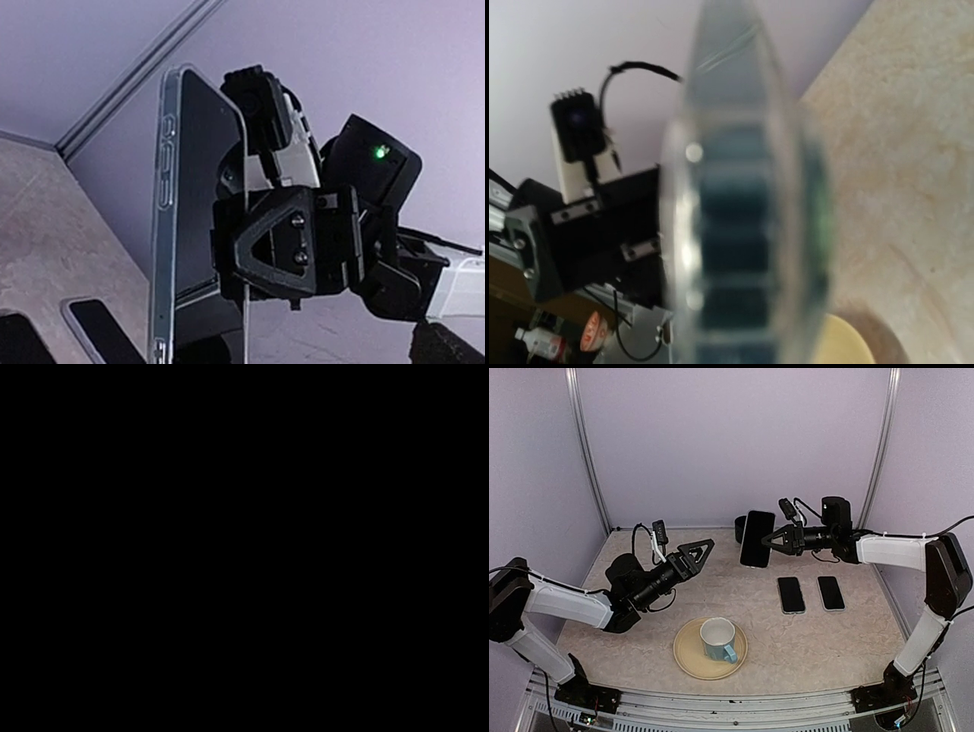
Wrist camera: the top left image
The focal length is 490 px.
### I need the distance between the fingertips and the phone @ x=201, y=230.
I estimate 108 mm.

